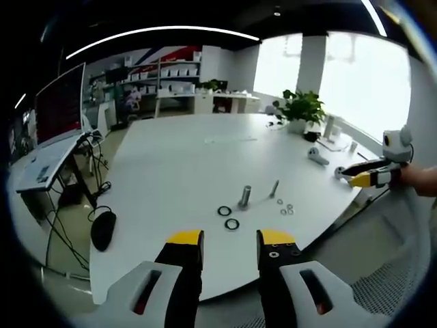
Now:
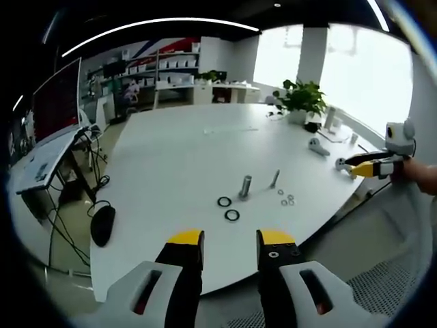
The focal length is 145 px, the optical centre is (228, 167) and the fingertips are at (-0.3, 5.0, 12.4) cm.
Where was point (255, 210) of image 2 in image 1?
[254, 219]
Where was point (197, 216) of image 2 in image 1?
[197, 224]
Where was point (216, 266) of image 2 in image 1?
[217, 271]
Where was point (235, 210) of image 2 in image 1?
[235, 219]
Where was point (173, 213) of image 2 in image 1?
[173, 221]
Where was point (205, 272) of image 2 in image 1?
[204, 273]
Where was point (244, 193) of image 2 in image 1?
[244, 202]
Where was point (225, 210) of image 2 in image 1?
[225, 219]
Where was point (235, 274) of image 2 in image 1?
[236, 280]
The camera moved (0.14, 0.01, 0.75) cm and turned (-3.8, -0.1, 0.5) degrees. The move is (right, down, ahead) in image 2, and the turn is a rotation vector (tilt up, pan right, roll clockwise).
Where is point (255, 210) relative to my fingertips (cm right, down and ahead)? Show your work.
Same point in image 1: (254, 219)
Lens distortion: small
Without the rotation = (254, 219) rotated by (3.8, 0.1, -0.5) degrees = (254, 208)
Disparity in y = 208 - 210 = -2 px, too small to triangulate
Depth ≈ 35.1 cm
Right of the camera ≈ 6.6 cm
Down from the camera ≈ 10.9 cm
Offset = (right, down, depth) - fingertips = (6.6, 10.9, 35.1) - (-0.3, 5.0, 12.4) = (6.9, 5.9, 22.7) cm
Between the fingers? no
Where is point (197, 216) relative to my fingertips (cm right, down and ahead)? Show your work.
Same point in image 1: (197, 224)
Lens distortion: small
Without the rotation = (197, 224) rotated by (3.8, 0.1, -0.5) degrees = (198, 213)
Disparity in y = 213 - 216 = -3 px, too small to triangulate
Depth ≈ 32.1 cm
Right of the camera ≈ -7.3 cm
Down from the camera ≈ 11.7 cm
Offset = (right, down, depth) - fingertips = (-7.3, 11.7, 32.1) - (-0.3, 5.0, 12.4) = (-7.0, 6.7, 19.7) cm
Between the fingers? no
